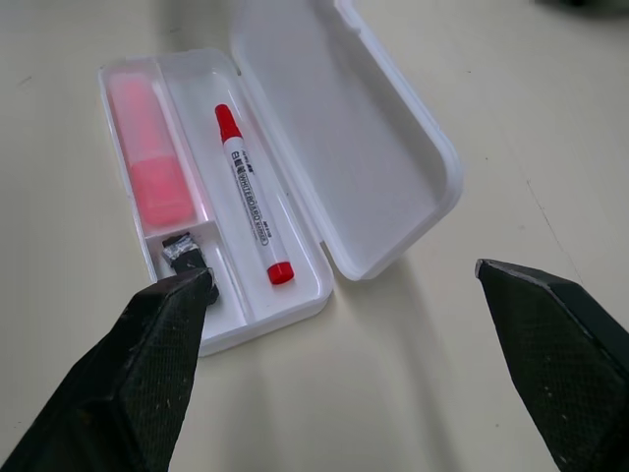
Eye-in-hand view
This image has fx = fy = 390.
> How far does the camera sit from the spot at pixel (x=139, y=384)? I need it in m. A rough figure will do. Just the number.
0.06
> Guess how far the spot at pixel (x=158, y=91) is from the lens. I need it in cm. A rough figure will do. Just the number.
25
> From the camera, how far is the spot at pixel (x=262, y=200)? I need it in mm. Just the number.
227
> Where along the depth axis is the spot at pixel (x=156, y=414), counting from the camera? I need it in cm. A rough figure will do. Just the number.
7
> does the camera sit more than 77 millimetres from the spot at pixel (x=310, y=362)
yes
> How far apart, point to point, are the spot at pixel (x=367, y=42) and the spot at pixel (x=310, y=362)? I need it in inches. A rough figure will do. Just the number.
6
